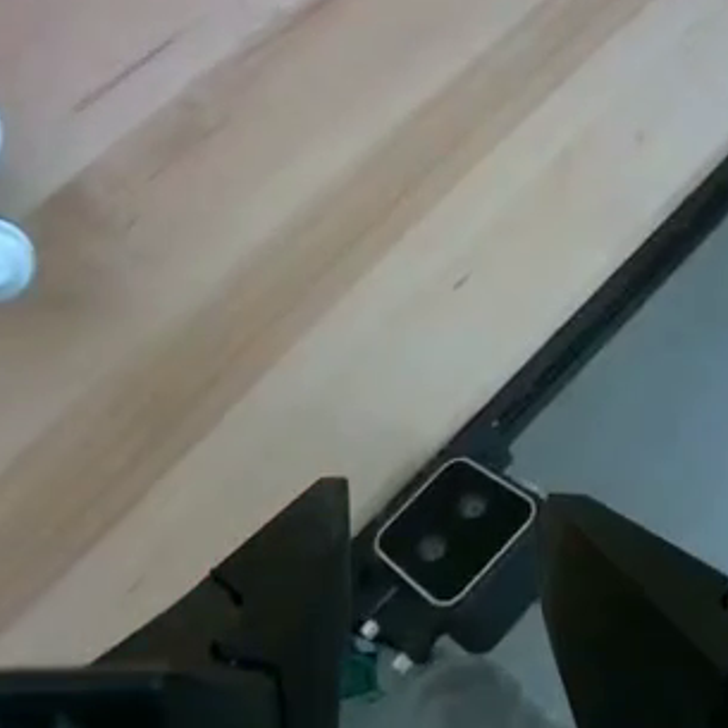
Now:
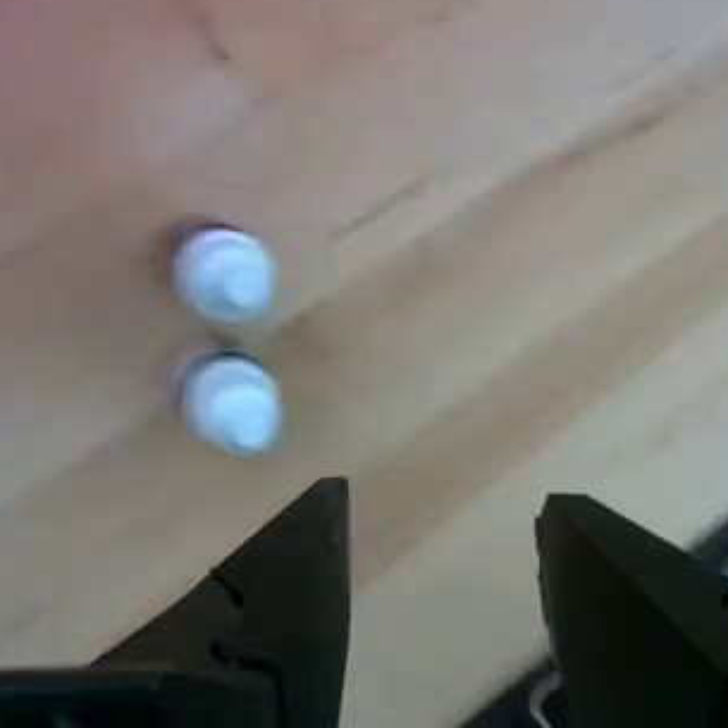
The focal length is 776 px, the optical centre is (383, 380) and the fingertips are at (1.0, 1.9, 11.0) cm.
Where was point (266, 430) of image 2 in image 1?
[19, 275]
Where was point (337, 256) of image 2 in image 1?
[90, 122]
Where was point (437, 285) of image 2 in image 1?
[202, 144]
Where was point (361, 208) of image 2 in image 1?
[107, 71]
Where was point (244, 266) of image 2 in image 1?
out of view
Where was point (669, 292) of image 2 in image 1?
[442, 134]
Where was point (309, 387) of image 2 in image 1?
[84, 259]
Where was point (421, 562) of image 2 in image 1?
[230, 432]
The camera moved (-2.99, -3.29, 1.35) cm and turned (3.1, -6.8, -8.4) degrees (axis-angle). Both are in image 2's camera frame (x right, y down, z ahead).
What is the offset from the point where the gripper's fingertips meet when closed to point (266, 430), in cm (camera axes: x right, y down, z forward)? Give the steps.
In image 1: (19, 275)
Lens distortion: small
Corrected for the turn = (19, 275) rotated by (-3.1, 6.8, 8.4) degrees = (143, 278)
Parallax in y = 278 − 430 = -152 px
Pixels from centre = 278 − 380 = -102 px
Depth = (focal length × move down − pixels from centre × move ahead) / parallax = (776 × (-3.29) − (-102) × 1.35) / (-152) = (-2553.04 − (-137.7)) / (-152) = -2415.34 / (-152) = 15.9 cm
Right of the camera = (x − centre x) × depth / focal length = (266 − 383) × 15.9 / 776 = -2.4 cm
Down from the camera = (y − centre y) × depth / focal length = (430 − 380) × 15.9 / 776 = 1.0 cm
Offset = (right, down, depth) − fingertips = (-2.4, 1.0, 15.9) − (1.0, 1.9, 11.0) = (-3.4, -0.9, 4.9) cm
If I closed now, would that point be between the fingertips? no
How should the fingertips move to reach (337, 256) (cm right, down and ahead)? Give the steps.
In image 1: (90, 122)
Lens distortion: small
Corrected for the turn = (90, 122) rotated by (-3.1, 6.8, 8.4) degrees = (230, 144)
Parallax in y = 144 − 256 = -112 px
Pixels from centre = 144 − 380 = -236 px
Depth = (focal length × move down − pixels from centre × move ahead) / parallax = (776 × (-3.29) − (-236) × 1.35) / (-112) = (-2553.04 − (-318.6)) / (-112) = -2234.44 / (-112) = 20.0 cm
Right of the camera = (x − centre x) × depth / focal length = (337 − 383) × 20.0 / 776 = -1.2 cm
Down from the camera = (y − centre y) × depth / focal length = (256 − 380) × 20.0 / 776 = -3.2 cm
Offset = (right, down, depth) − fingertips = (-1.2, -3.2, 20.0) − (1.0, 1.9, 11.0) = (-2.2, -5.1, 9.0) cm
If I closed now, would that point be between the fingertips? no
